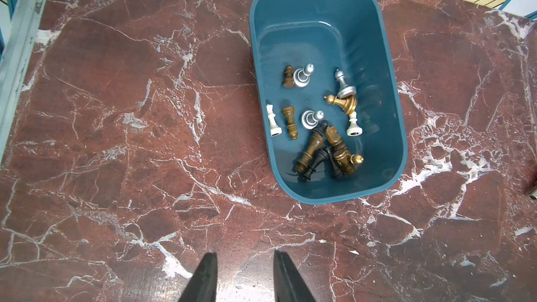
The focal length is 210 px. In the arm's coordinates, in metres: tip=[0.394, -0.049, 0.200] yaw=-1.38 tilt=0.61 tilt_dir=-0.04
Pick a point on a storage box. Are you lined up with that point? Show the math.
Storage box: at (316, 25)
Going straight down, the gripper lands at: (223, 202)
Error right in the image ~ 0.135 m
Error up in the image ~ 0.240 m
Image right, in the arm's axes = (cos(yaw), sin(yaw)) = (cos(-1.38), sin(-1.38)) = (0.190, -0.982)
Image up, in the arm's axes = (-sin(yaw), cos(yaw)) = (0.982, 0.190)
Move = error right * image right + error up * image up = 0.135 * (0.190, -0.982) + 0.240 * (0.982, 0.190) = (0.261, -0.087) m
Target = tip + move = (0.394, -0.049) + (0.261, -0.087) = (0.655, -0.136) m
Distance to move = sqrt(0.261**2 + (-0.087)**2) = 0.275 m
Lined up (within 0.02 m)? 0.275 >= 0.02, so no
